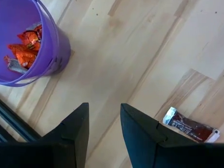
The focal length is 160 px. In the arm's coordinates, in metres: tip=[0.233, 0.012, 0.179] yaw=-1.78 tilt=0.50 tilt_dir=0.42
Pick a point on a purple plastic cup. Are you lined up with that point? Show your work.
Purple plastic cup: at (15, 42)
Where the gripper would land: (128, 97)
Error right in the picture ≈ -0.222 m
Error up in the picture ≈ 0.112 m
Picture right, in the arm's axes = (cos(yaw), sin(yaw)) = (cos(-1.78), sin(-1.78)) = (-0.208, -0.978)
Picture up, in the arm's axes = (-sin(yaw), cos(yaw)) = (0.978, -0.208)
Move = error right · picture right + error up · picture up = -0.222 · (-0.208, -0.978) + 0.112 · (0.978, -0.208) = (0.156, 0.194) m
Goal = tip + move = (0.233, 0.012) + (0.156, 0.194) = (0.389, 0.206) m
Distance to move = √(0.156² + 0.194²) = 0.249 m
Lined up (within 0.02 m)? 0.249 ≥ 0.02, so no
